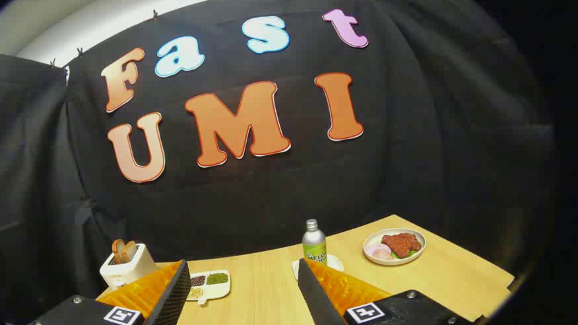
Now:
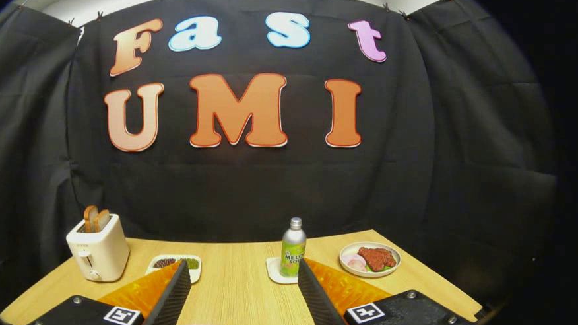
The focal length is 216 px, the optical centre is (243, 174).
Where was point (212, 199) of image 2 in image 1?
[231, 213]
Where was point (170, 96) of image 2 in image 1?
[169, 123]
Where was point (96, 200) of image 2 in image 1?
[121, 233]
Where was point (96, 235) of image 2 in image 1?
[126, 265]
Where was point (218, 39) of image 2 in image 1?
[201, 57]
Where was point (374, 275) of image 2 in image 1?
[400, 262]
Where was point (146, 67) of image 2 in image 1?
[139, 98]
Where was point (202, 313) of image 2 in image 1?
[235, 322]
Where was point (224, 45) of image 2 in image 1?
[209, 63]
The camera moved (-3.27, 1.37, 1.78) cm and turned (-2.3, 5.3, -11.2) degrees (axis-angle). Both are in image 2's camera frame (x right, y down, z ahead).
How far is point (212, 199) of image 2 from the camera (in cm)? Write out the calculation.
In image 1: (231, 213)
Lens distortion: too large to triangulate
Depth ≈ 80.7 cm
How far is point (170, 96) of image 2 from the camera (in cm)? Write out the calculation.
In image 1: (169, 123)
Lens distortion: too large to triangulate
Depth ≈ 74.6 cm
